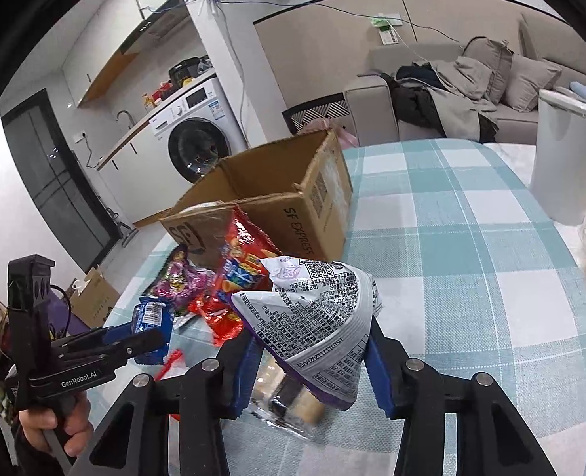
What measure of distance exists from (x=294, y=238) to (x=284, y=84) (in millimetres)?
2093

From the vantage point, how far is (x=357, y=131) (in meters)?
1.15

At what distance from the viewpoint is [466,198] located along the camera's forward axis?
284 millimetres

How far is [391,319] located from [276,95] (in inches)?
81.73

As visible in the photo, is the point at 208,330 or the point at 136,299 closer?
the point at 208,330

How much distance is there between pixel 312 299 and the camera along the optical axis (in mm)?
100

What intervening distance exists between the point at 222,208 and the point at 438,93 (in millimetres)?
1254

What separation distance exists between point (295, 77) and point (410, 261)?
2.08 metres

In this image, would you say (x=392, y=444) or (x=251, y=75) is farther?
(x=251, y=75)

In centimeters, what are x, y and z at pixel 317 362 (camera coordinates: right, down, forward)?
(1.0, 5.5, 9.6)

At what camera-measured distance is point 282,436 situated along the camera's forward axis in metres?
0.15

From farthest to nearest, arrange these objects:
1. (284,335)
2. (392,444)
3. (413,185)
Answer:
(413,185) → (392,444) → (284,335)

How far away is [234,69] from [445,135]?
1337 mm

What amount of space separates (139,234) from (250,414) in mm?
3054

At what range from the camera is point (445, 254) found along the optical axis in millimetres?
229

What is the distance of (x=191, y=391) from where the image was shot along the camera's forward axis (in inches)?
2.31

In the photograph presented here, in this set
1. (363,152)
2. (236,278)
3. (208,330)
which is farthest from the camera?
(363,152)

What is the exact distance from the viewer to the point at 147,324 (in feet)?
0.72

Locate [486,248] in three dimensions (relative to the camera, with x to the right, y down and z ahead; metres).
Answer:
(0.216, 0.007, 0.210)

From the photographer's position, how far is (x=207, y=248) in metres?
0.31

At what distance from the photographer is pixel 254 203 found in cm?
21.9

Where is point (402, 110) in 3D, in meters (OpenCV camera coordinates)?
(0.510, -0.634, 0.976)

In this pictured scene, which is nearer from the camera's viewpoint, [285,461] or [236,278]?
[285,461]
